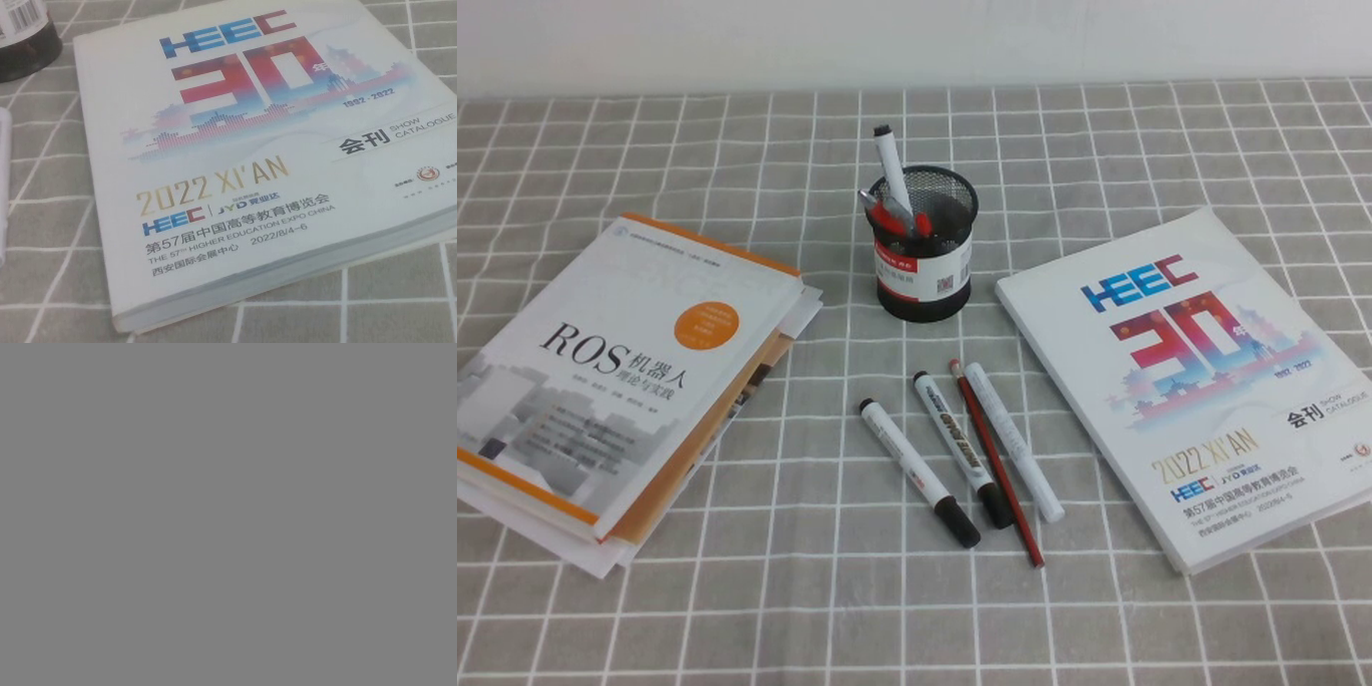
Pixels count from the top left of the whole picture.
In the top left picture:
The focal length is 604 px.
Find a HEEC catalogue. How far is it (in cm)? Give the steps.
Position in the image: (282, 124)
Edge pixels: (94, 189), (444, 85)
Apparent size = √((444 − 94)² + (189 − 85)²) = 365 px
Physical size ≈ 21.4 cm
Depth = focal length × physical size ÷ apparent size = 604 × 21.4 ÷ 365 = 35.4 cm
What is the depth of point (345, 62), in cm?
40.3
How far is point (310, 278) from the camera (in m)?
0.292
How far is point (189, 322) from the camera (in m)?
0.280
